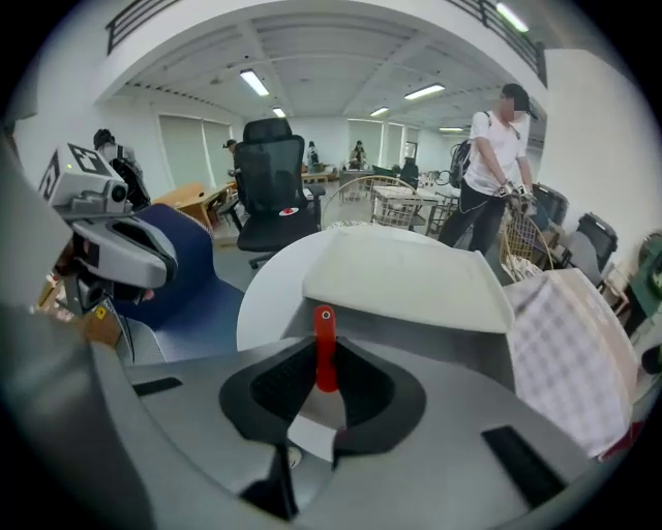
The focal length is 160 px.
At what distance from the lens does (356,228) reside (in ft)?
1.488

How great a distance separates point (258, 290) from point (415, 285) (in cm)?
25.6

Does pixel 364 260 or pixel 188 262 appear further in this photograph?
pixel 188 262

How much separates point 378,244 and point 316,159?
5.837 meters

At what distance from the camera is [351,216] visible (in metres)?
2.905

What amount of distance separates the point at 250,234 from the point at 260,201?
0.343 m

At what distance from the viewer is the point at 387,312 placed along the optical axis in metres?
0.143

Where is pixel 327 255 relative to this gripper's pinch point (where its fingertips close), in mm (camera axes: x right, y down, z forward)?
(5, -61, 108)

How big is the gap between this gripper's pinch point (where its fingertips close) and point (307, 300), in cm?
6.7

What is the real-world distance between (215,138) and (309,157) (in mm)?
3048

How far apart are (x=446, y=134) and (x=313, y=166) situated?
5.162 metres

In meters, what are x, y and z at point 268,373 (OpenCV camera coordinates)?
(-0.028, 0.052, 0.060)

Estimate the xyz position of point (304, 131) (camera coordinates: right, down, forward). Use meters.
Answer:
(-0.796, -4.298, 4.303)

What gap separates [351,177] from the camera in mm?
3470

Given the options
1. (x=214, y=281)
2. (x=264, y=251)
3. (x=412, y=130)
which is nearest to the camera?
(x=214, y=281)

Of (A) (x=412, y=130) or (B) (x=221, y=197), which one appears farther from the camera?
(A) (x=412, y=130)

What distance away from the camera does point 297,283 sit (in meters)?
0.285

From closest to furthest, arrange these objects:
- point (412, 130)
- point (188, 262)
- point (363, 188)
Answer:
point (188, 262) → point (363, 188) → point (412, 130)

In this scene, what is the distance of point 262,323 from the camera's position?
21.8 cm

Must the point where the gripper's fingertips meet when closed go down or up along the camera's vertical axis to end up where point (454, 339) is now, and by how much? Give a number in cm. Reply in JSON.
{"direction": "down", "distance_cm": 3.2}

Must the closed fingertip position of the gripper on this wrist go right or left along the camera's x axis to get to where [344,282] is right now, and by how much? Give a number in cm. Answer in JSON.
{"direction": "right", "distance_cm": 2.6}

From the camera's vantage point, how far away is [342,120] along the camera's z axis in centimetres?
417.7

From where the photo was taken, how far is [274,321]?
8.69 inches

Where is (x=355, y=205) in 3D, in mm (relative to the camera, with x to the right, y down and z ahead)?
(606, -1259, 3400)

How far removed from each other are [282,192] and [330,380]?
1.231 m

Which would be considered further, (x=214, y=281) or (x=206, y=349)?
(x=214, y=281)

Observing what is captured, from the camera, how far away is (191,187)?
7.982ft
